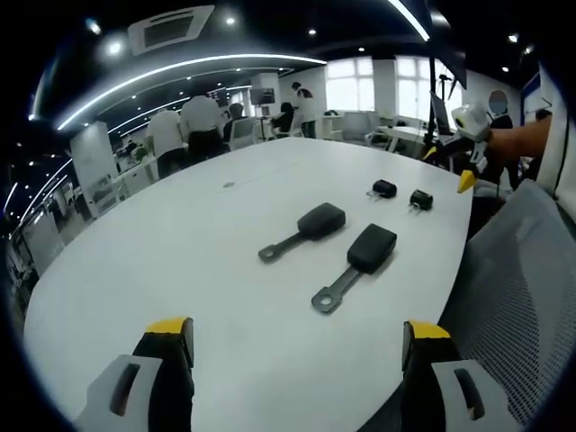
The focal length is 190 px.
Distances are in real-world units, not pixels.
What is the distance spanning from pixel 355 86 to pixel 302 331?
15.579 ft

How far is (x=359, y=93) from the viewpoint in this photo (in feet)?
10.884

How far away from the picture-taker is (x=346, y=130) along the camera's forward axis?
280.2cm

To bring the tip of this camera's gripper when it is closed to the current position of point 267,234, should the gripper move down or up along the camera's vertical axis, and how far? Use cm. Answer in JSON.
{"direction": "up", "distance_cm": 4.7}

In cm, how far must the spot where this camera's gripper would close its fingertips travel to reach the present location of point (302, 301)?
10.3

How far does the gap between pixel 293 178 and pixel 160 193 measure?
47.4 centimetres

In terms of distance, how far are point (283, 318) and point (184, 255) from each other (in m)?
0.208

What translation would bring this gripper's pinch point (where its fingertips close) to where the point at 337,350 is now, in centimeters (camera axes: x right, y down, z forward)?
(4.0, 6.5, 4.6)

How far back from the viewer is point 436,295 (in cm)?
18.9

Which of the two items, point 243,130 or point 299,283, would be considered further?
point 243,130

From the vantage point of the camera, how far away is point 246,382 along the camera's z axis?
0.137 metres

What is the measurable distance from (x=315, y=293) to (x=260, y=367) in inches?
4.30

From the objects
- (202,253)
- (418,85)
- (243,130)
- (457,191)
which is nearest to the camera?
(202,253)

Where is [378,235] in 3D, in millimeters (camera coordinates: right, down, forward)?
(121, 11, 258)

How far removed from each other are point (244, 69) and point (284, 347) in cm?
569.1

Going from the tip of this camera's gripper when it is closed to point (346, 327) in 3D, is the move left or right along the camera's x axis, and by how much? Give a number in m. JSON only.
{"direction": "right", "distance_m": 0.053}

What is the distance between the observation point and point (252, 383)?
136 millimetres

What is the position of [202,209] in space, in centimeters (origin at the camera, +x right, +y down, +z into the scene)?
(-21.9, -4.4, 41.5)

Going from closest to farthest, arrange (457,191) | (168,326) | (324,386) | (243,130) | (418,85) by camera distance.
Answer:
(168,326) < (324,386) < (457,191) < (243,130) < (418,85)

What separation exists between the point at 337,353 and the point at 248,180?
1.581ft

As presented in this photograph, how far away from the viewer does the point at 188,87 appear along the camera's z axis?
11.587 ft

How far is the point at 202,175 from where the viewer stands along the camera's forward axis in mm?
619

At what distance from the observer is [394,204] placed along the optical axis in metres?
0.368

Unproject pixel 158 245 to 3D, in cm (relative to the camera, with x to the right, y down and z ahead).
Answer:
(-27.1, 3.5, 31.1)

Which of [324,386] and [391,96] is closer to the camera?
[324,386]

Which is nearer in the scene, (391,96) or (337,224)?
(337,224)

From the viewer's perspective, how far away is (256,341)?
0.574 ft
